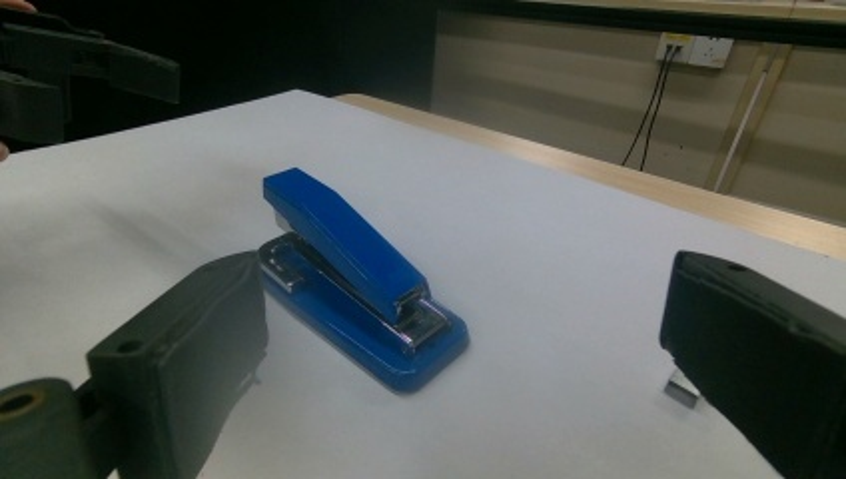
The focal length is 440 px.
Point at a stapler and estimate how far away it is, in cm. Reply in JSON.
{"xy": [344, 280], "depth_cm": 22.1}
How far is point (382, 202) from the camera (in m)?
0.34
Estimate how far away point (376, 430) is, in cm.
17.6
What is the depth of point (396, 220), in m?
0.32
